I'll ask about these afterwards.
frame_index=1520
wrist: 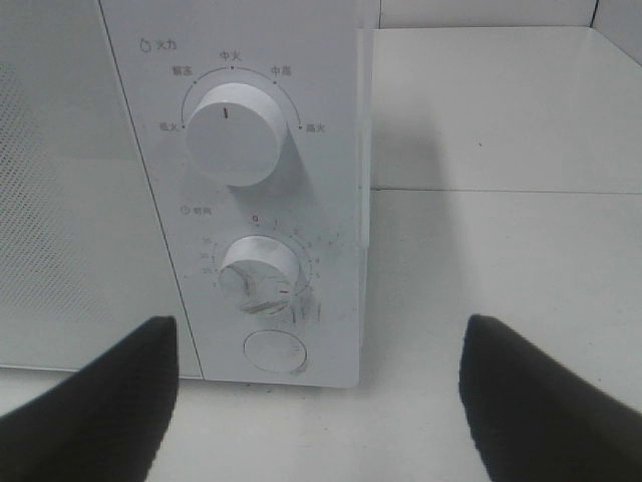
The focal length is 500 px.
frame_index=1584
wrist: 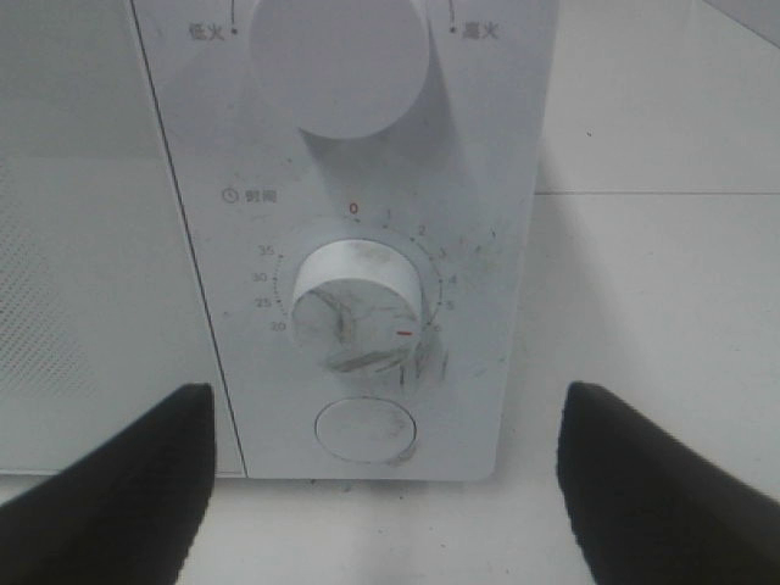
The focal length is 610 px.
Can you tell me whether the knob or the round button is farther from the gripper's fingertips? round button
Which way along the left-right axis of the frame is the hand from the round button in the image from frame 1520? right
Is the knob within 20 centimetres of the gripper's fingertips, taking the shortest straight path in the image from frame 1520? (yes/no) yes
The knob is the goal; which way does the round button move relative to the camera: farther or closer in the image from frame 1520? closer
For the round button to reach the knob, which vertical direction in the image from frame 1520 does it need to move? up
